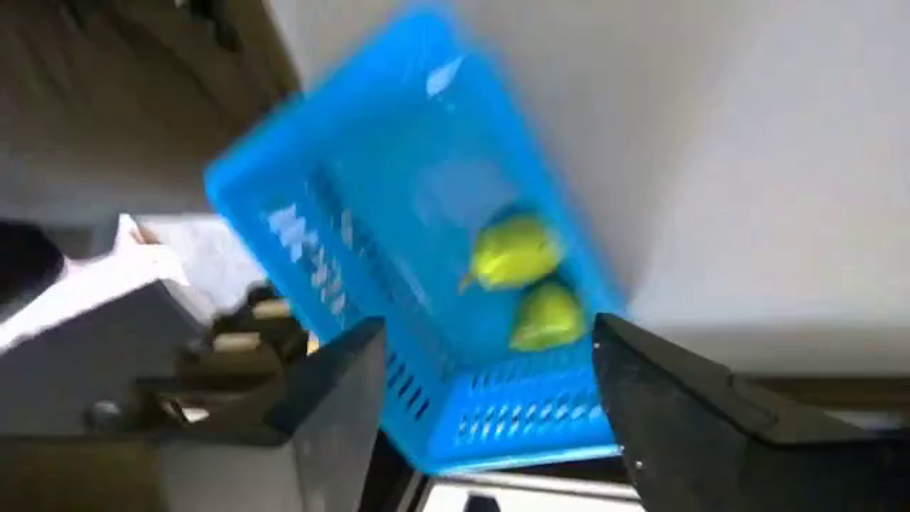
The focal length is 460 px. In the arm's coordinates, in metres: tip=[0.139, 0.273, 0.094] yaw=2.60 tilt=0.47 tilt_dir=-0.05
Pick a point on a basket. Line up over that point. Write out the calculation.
Basket: at (413, 214)
Where the gripper would land: (581, 185)
Error right in the image ≈ -0.074 m
Error up in the image ≈ -0.026 m
Image right, in the arm's axes = (cos(yaw), sin(yaw)) = (cos(2.60), sin(2.60)) = (-0.857, 0.516)
Image up, in the arm's axes = (-sin(yaw), cos(yaw)) = (-0.516, -0.857)
Move = error right × image right + error up × image up = -0.074 × (-0.857, 0.516) + (-0.026) × (-0.516, -0.857) = (0.077, -0.016) m
Target = tip + move = (0.139, 0.273) + (0.077, -0.016) = (0.216, 0.257) m
Length of the move = √(0.077² + (-0.016)²) = 0.079 m
Lined up already (within 0.02 m)? 0.079 ≥ 0.02, so no
